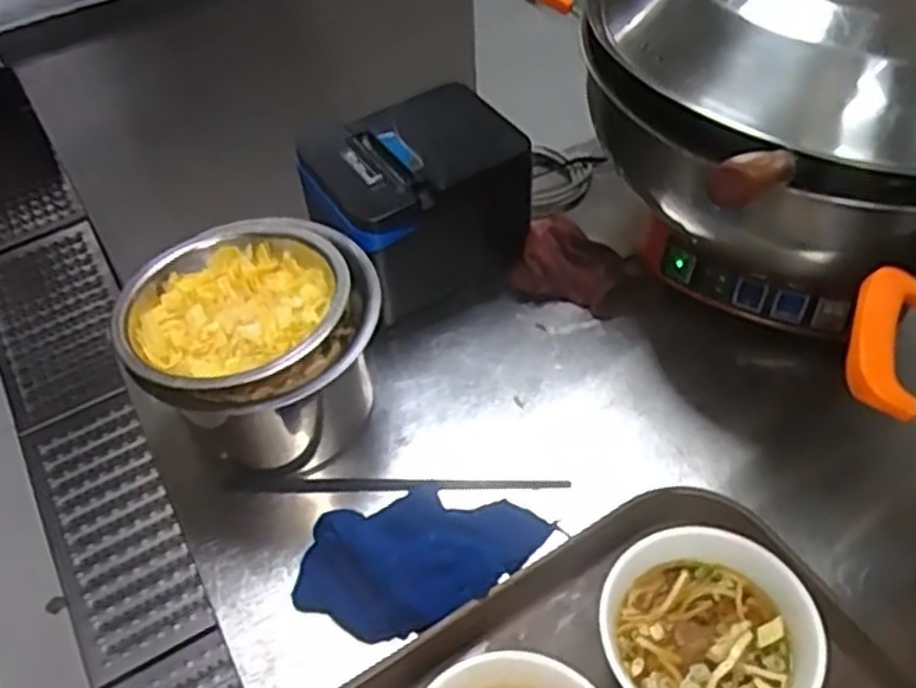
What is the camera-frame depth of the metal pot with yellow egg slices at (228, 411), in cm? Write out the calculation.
Edges: (112, 320), (380, 320)
Actual span across the line of sight ≈ 21.6 cm
Apparent span = 380 − 112 = 268 px
Focal length ≈ 830 px
Distance from the camera = focal length × actual span ÷ apparent span = 830 × 21.6 ÷ 268 = 66.9 cm
